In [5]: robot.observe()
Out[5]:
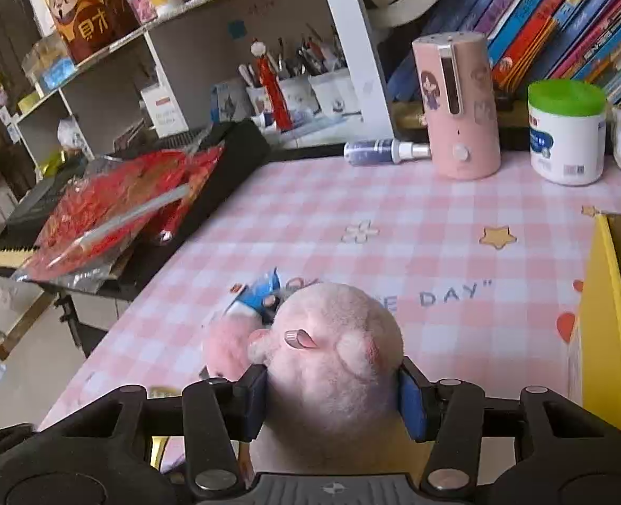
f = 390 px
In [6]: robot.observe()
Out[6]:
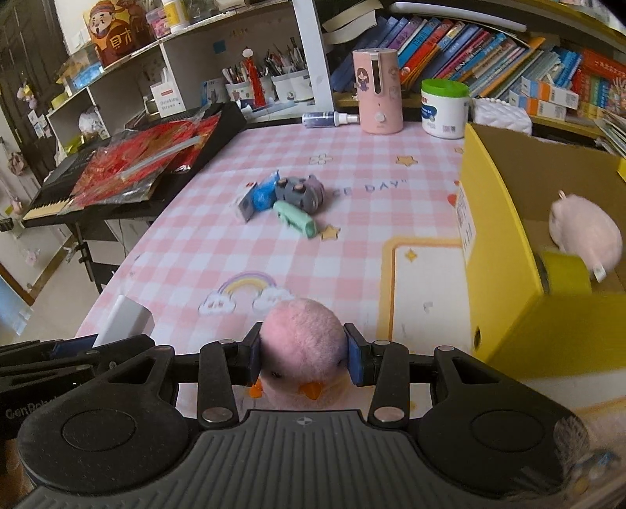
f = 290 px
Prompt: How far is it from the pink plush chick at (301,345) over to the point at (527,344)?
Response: 14.7 centimeters

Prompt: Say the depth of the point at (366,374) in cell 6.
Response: 9.7 centimeters

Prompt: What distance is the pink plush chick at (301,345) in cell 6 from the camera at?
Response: 11.2 centimeters

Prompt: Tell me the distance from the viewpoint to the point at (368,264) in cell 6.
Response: 30.3 centimeters

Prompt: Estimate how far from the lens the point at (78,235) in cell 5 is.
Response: 54.7 centimeters

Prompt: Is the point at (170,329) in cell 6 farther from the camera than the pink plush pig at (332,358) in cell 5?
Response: Yes

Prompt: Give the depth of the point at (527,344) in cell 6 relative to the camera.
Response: 13.8 centimeters

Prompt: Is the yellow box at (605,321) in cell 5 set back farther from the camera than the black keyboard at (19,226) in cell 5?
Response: No

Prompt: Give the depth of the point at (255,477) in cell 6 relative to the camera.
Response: 4.0 centimeters

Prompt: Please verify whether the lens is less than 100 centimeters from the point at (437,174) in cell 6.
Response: Yes

